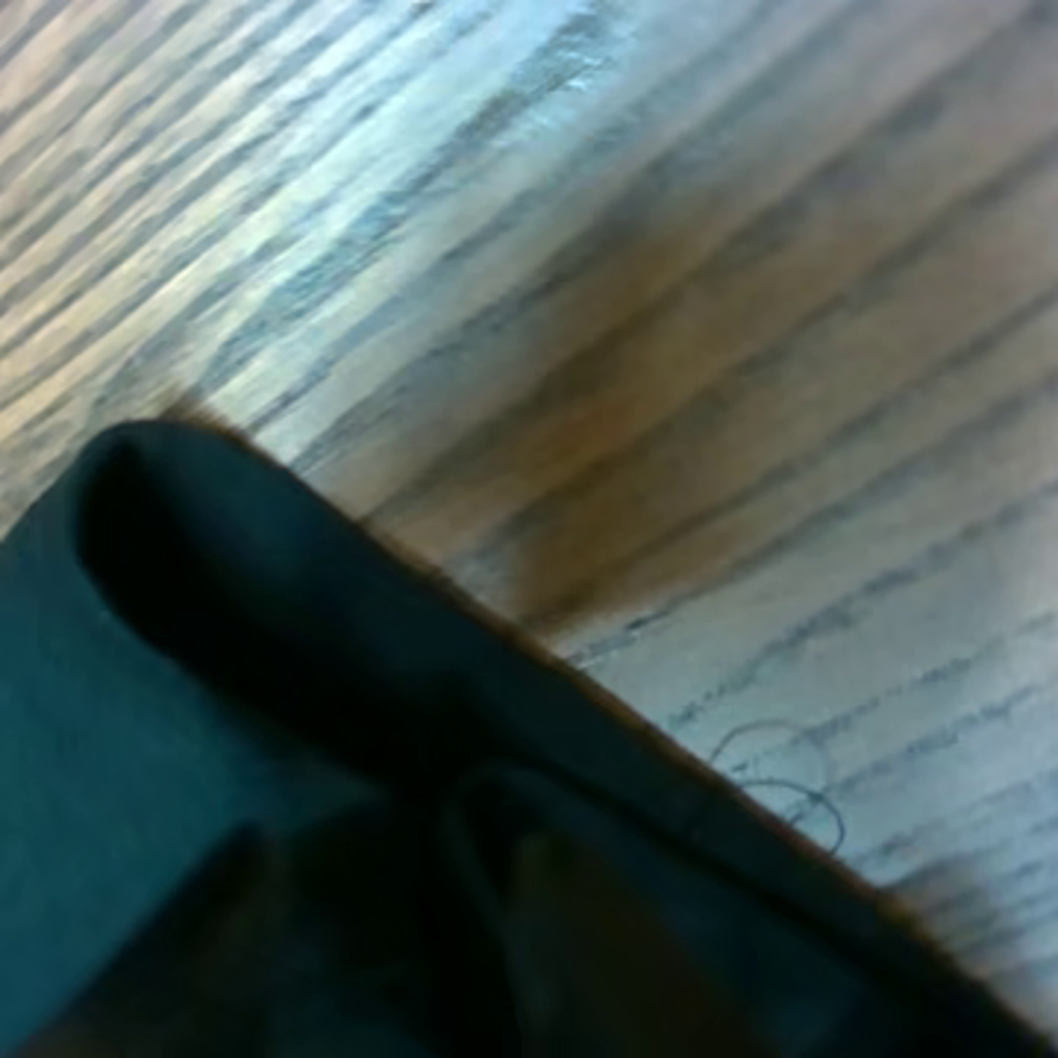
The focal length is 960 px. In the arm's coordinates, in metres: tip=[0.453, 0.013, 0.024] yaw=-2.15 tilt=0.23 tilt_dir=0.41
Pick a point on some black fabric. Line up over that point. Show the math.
Black fabric: at (383, 780)
Spot straight below the gripper: (434, 752)
Error right in the image ≈ -0.006 m
Error up in the image ≈ -0.005 m
Image right, in the arm's axes = (cos(yaw), sin(yaw)) = (cos(-2.15), sin(-2.15)) = (-0.547, -0.837)
Image up, in the arm's axes = (-sin(yaw), cos(yaw)) = (0.837, -0.547)
Move = error right × image right + error up × image up = -0.006 × (-0.547, -0.837) + (-0.005) × (0.837, -0.547) = (-0.001, 0.008) m
Target = tip + move = (0.453, 0.013) + (-0.001, 0.008) = (0.452, 0.021) m
Distance to move = √((-0.001)² + 0.008²) = 0.008 m
Lined up to begin with (within 0.02 m)? 0.008 < 0.02, so yes
